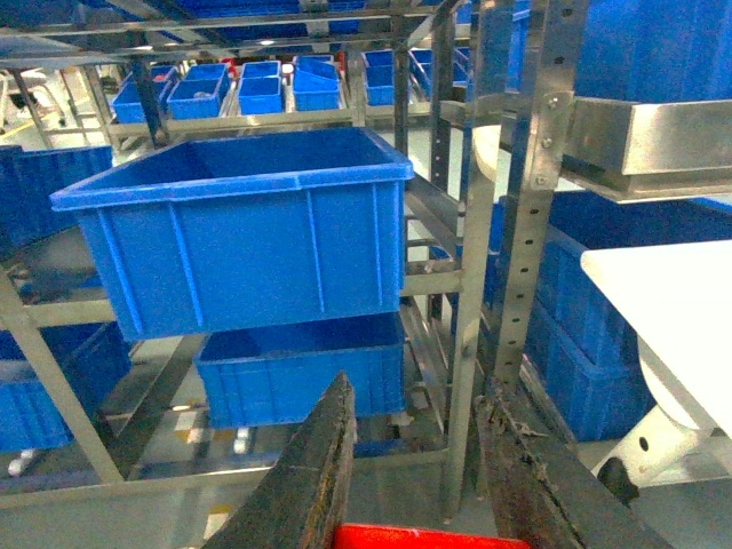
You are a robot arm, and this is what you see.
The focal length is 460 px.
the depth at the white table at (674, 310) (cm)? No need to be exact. 50 centimetres
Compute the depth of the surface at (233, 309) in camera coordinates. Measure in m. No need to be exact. 0.51 metres
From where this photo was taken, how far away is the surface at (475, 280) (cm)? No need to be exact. 70 centimetres
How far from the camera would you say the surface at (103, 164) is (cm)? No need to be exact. 116 centimetres
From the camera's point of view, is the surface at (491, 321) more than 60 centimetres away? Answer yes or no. Yes
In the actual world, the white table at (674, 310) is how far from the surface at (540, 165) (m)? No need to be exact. 0.26 metres
